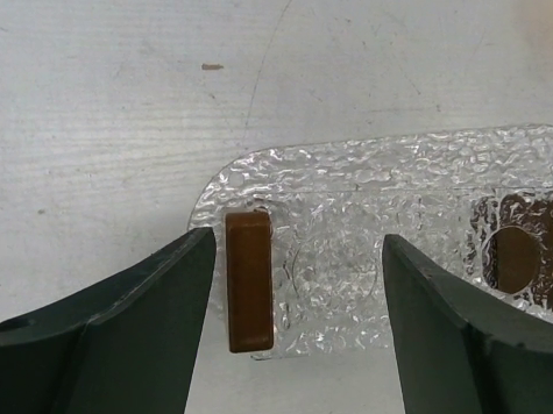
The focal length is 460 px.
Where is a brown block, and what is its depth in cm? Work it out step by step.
Position in the image: (248, 229)
Edge pixels: (247, 212), (251, 351)
Apparent size = √((251 − 247)² + (351 − 212)²) = 139 px
Physical size ≈ 5.7 cm
Depth = focal length × physical size ÷ apparent size = 460 × 5.7 ÷ 139 = 18.9 cm
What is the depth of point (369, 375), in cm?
28.9
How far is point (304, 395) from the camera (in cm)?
28.0
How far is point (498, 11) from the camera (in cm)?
31.2
